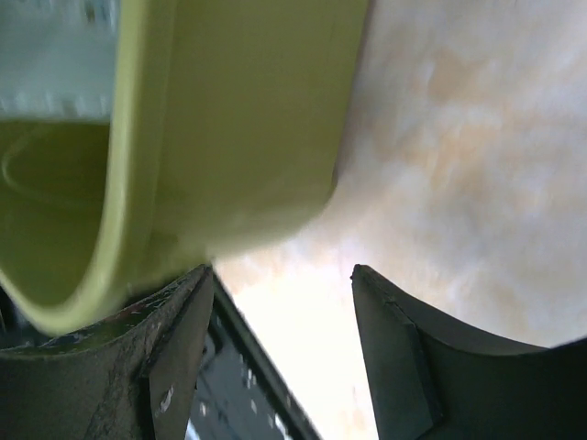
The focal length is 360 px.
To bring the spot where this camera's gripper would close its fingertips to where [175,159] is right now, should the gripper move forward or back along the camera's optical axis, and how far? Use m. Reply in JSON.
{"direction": "back", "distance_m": 0.029}

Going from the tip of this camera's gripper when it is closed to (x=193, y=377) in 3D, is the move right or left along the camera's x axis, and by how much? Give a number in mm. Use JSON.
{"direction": "left", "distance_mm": 29}

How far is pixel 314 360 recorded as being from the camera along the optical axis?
273 millimetres

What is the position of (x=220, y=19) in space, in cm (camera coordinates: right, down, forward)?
(-2.5, -7.0, 12.2)

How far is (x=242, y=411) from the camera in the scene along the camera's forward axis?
320mm

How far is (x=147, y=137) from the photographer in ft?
0.336

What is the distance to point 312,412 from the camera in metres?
0.279

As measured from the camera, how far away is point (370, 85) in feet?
0.742

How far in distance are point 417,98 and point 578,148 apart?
0.273ft

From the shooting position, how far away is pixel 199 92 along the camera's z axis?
0.395 feet

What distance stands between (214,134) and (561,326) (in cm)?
19.0

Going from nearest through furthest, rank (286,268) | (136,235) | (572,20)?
(136,235), (572,20), (286,268)

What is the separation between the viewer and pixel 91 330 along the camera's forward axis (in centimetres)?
8.1

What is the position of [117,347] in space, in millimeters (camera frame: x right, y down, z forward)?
(-33, 24, 68)

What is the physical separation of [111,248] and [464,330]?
0.100m

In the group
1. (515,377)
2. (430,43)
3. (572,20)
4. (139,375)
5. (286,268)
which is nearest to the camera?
(515,377)

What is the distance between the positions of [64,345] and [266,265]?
0.226 metres

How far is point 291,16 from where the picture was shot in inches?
6.01

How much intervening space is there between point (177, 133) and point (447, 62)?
15.9 cm

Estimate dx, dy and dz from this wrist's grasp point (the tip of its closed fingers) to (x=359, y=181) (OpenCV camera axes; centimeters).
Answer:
(4.7, -4.7, 8.8)

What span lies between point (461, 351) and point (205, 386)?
1.087 ft

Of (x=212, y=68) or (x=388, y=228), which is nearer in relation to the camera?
(x=212, y=68)

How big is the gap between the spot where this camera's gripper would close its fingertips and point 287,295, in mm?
139

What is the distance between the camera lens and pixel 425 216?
0.214 metres

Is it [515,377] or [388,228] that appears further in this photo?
[388,228]

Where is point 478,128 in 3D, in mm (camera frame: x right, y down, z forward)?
(100, -51, 192)

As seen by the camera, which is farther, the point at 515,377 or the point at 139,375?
the point at 139,375
